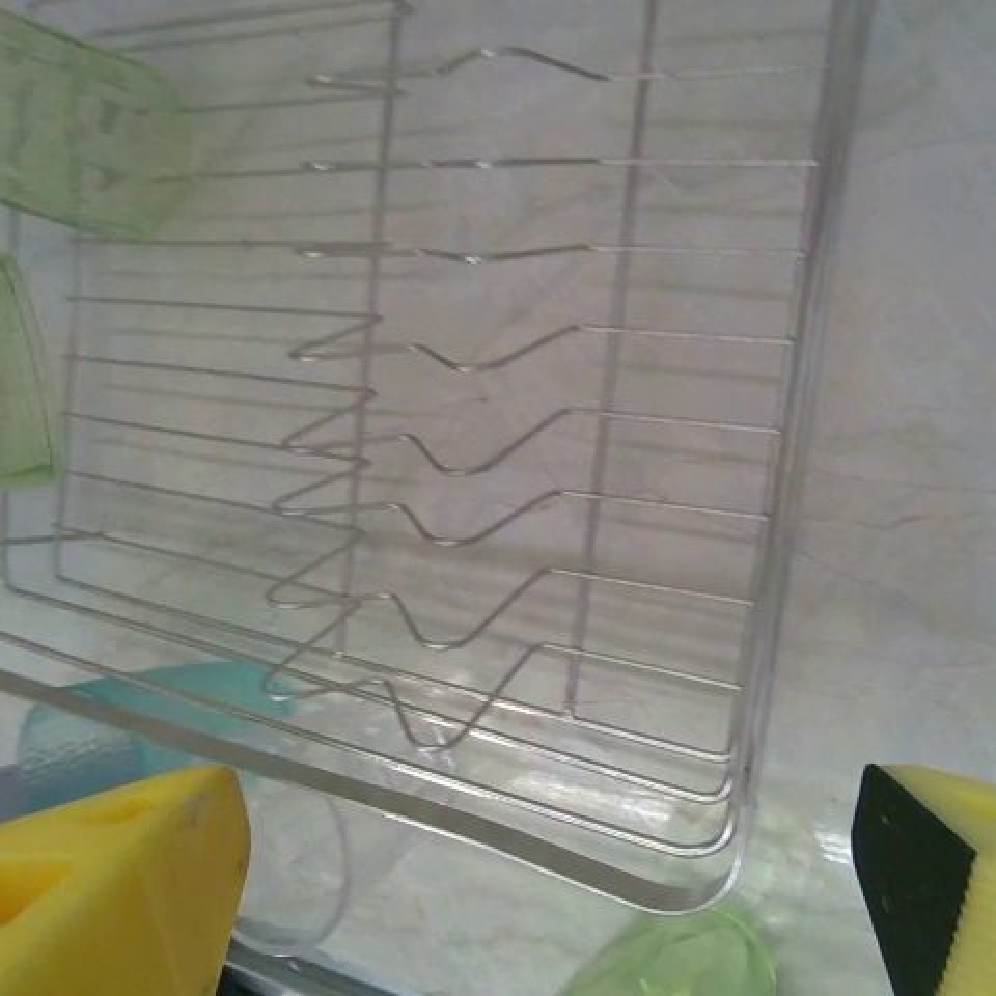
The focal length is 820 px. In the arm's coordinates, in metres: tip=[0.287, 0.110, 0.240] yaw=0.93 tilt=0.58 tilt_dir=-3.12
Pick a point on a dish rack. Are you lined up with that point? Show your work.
Dish rack: at (438, 409)
Where the gripper would land: (781, 586)
Offset right in the image: about -0.145 m
Offset up in the image: about 0.074 m
Image right, in the arm's axes = (cos(yaw), sin(yaw)) = (cos(0.93), sin(0.93)) = (0.598, 0.802)
Image up, in the arm's axes = (-sin(yaw), cos(yaw)) = (-0.802, 0.598)
Move = offset right * image right + offset up * image up = -0.145 * (0.598, 0.802) + 0.074 * (-0.802, 0.598) = (-0.146, -0.072) m
New position = tip + move = (0.287, 0.110) + (-0.146, -0.072) = (0.141, 0.038) m
Distance to move = sqrt((-0.146)^2 + (-0.072)^2) = 0.163 m
Lined up (within 0.02 m)? 0.163 >= 0.02, so no
